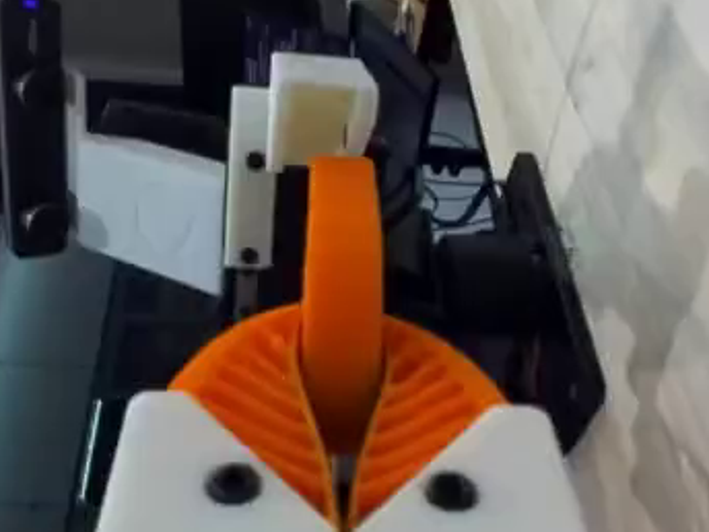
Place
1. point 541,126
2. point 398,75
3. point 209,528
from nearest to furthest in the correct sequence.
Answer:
point 209,528
point 541,126
point 398,75

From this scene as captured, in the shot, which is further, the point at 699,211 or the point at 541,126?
the point at 541,126

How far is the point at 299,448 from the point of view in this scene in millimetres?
157

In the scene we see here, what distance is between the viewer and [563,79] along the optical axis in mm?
477

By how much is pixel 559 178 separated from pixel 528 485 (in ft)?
1.189

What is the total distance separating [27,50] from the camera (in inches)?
13.50

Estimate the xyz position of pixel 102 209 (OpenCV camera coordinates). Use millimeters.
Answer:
(-121, -27, 357)

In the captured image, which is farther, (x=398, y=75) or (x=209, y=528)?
(x=398, y=75)

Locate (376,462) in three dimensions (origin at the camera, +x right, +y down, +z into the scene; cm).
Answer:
(0.4, 4.0, 15.4)

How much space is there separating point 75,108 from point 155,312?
166.48 inches

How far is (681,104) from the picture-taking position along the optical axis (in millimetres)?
339

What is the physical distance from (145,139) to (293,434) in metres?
0.248

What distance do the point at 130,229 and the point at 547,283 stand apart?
238 mm

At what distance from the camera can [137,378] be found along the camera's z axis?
416.9 cm

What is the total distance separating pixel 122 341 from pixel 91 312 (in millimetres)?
349

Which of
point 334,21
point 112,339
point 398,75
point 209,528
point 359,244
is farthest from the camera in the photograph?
point 112,339

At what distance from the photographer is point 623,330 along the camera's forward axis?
379mm

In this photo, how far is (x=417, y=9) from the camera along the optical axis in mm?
1474

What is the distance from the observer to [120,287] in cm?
444.1

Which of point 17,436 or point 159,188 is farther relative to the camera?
point 17,436

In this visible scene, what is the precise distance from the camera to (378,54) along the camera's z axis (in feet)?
3.549

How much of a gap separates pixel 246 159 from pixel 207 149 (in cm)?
7.5

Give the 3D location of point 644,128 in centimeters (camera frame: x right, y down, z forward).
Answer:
(13.9, -6.6, 37.1)
